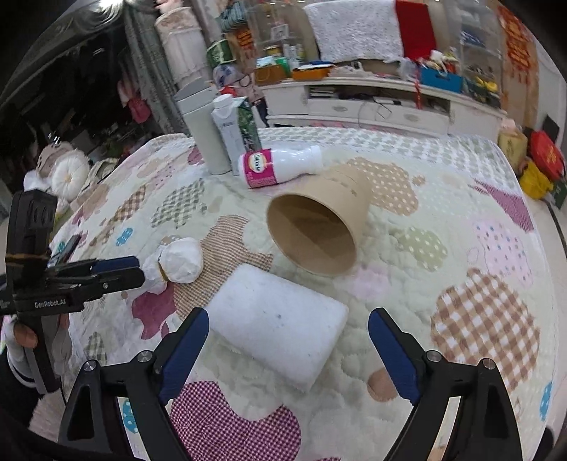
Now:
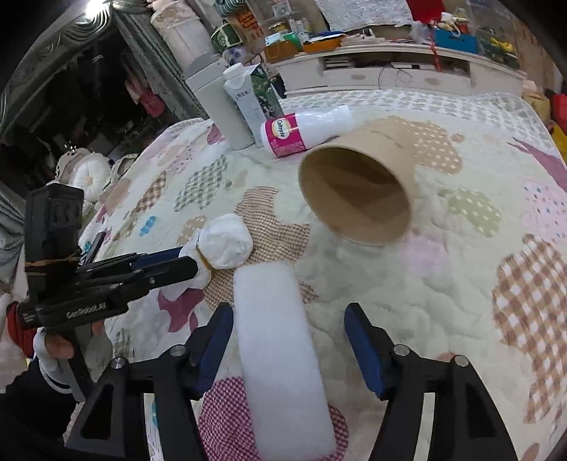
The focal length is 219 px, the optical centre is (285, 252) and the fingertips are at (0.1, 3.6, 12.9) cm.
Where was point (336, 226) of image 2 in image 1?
[295, 257]
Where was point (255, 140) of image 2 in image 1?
[232, 168]
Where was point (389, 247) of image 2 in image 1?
[339, 277]
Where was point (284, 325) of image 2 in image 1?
[244, 338]
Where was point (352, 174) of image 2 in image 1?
[313, 212]
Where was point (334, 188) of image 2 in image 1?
[296, 224]
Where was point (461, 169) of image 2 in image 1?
[415, 210]
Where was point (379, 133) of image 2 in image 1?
[336, 181]
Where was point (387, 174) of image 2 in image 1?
[339, 219]
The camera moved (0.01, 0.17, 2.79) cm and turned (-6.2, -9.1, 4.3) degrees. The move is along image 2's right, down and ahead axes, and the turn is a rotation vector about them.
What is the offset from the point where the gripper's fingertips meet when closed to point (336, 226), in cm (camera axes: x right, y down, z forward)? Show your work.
Same point in image 1: (295, 257)
Lens distortion: small
Without the rotation = (295, 257) rotated by (6.2, 9.1, -4.3) degrees = (330, 231)
Shift in x = 330 - 336 = -6 px, too small to triangulate
Estimated depth ≈ 15.5 cm
Right of the camera = (x - centre x) * depth / focal length = (336 - 285) * 15.5 / 219 = 3.6 cm
Down from the camera = (y - centre y) * depth / focal length = (226 - 252) * 15.5 / 219 = -1.8 cm
Offset = (right, down, depth) - fingertips = (3.6, -1.8, 15.5) - (0.1, 3.6, 12.9) = (3.5, -5.4, 2.6) cm
Between the fingers? no
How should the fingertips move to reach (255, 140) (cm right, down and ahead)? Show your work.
Same point in image 1: (232, 168)
Lens distortion: too large to triangulate
Estimated depth ≈ 29.1 cm
Right of the camera ≈ -4.4 cm
Down from the camera ≈ -16.5 cm
Offset = (right, down, depth) - fingertips = (-4.4, -16.5, 29.1) - (0.1, 3.6, 12.9) = (-4.5, -20.1, 16.2) cm
Between the fingers? no
